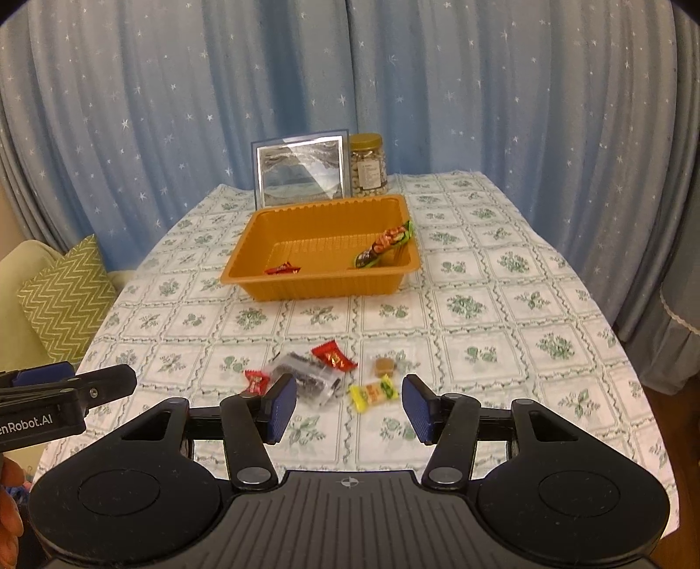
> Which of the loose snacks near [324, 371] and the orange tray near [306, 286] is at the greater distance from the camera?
The orange tray.
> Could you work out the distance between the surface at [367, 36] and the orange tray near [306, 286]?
66.2 cm.
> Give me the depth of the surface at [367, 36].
60.7 cm.
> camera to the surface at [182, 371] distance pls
39.1 cm.
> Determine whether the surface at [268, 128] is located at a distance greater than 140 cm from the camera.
Nope.
